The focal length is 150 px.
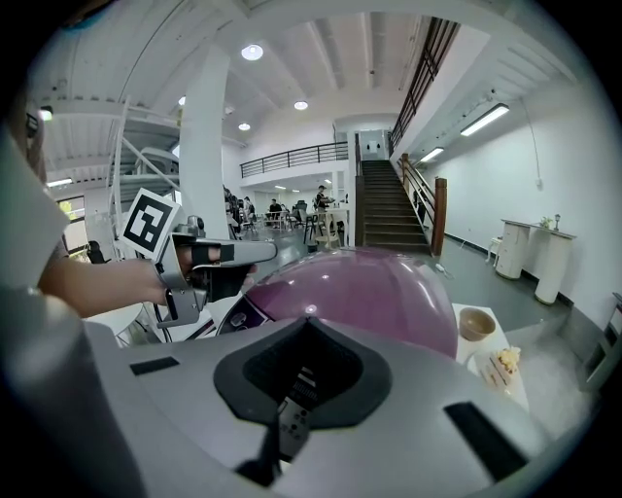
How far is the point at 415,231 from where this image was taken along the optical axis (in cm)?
252.1

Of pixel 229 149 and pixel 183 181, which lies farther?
pixel 229 149

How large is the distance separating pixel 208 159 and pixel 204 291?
1.139 metres

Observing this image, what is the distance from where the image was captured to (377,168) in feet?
15.255

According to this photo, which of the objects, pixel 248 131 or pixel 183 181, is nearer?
pixel 183 181

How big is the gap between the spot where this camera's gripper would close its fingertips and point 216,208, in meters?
1.159

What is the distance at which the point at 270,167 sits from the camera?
21.240ft

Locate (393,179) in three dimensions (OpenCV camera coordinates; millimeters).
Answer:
(2544, -2081, 3968)

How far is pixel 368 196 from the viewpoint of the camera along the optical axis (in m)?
3.652

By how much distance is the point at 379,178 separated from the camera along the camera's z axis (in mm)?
4153

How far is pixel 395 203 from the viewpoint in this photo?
10.609 ft

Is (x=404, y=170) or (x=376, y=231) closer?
(x=376, y=231)

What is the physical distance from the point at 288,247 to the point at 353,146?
7.933ft

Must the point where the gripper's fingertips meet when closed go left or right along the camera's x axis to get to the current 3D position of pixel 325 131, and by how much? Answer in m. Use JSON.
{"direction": "right", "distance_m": 0.651}

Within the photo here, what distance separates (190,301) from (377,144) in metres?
8.595

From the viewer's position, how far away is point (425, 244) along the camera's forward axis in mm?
2270

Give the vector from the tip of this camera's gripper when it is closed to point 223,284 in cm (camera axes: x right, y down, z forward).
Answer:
(-12.5, 0.4, 9.1)

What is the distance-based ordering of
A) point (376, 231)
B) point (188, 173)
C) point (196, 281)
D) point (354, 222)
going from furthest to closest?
1. point (376, 231)
2. point (354, 222)
3. point (188, 173)
4. point (196, 281)

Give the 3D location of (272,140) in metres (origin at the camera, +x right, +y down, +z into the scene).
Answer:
(-1.880, -5.203, 6.160)

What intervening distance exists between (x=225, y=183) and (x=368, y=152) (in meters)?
7.232

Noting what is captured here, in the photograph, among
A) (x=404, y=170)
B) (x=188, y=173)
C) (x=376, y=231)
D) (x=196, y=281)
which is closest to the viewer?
(x=196, y=281)

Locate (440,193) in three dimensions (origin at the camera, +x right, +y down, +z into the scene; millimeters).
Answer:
(2044, -844, 1788)

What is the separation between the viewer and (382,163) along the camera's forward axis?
4.846 metres

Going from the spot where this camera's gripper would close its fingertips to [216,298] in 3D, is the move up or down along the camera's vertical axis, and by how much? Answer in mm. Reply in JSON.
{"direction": "down", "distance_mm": 26}

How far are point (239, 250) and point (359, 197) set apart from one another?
2413 millimetres

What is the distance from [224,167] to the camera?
238.04 inches

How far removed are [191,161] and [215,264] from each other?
1092 mm
